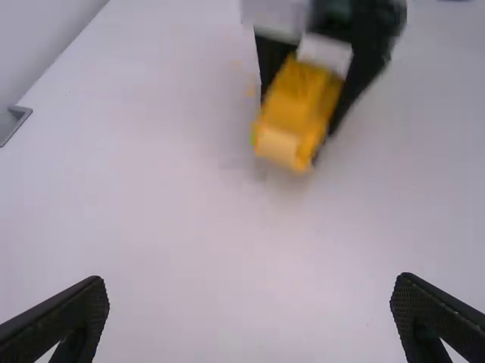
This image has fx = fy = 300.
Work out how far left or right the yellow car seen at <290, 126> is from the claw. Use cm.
Something like 3.1 cm right.

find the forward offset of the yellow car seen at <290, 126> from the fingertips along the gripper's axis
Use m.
It's 0.151 m.

